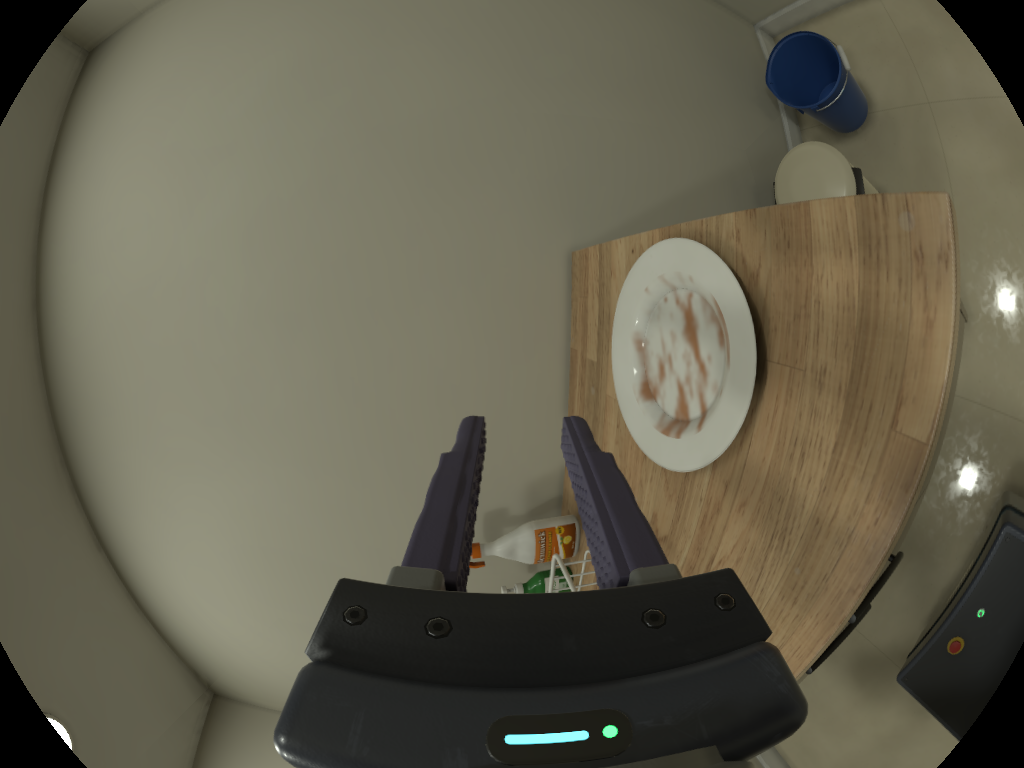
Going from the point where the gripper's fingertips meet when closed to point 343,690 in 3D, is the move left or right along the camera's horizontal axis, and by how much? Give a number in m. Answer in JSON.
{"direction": "left", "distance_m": 0.030}

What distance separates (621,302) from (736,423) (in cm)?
23.4

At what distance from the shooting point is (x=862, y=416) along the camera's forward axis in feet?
0.476

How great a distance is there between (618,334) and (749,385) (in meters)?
0.230

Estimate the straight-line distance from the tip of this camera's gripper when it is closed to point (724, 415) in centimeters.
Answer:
20.7

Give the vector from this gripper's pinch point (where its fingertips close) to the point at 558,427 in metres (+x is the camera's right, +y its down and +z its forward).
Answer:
(0.093, 0.069, 0.560)

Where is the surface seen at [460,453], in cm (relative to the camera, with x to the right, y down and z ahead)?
(-1.9, 2.6, 12.6)

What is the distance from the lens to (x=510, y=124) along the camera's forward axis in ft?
1.802

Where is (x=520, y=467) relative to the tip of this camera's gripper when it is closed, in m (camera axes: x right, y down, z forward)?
(0.013, 0.157, 0.565)

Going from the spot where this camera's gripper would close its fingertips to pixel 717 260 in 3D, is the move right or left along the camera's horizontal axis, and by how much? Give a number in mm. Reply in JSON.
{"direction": "right", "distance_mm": 174}

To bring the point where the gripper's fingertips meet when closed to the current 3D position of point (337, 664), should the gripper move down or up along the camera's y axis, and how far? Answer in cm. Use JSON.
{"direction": "down", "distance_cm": 2.1}

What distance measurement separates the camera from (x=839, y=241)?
14.8cm

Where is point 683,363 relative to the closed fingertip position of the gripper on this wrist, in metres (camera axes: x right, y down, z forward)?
(0.179, -0.045, 0.175)

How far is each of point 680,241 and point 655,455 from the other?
237 millimetres

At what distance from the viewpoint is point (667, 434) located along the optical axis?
0.356 meters

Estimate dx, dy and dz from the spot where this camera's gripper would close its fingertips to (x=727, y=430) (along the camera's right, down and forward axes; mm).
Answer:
(182, 17, 92)

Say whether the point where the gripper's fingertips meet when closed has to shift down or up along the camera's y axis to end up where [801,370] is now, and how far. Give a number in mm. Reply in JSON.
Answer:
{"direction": "up", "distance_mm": 34}

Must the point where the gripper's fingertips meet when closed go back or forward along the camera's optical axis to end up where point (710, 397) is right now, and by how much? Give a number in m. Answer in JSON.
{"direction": "forward", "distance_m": 0.135}

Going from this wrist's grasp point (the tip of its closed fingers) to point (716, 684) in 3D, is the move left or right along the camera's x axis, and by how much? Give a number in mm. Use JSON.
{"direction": "right", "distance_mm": 25}

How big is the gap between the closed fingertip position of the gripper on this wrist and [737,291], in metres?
0.216
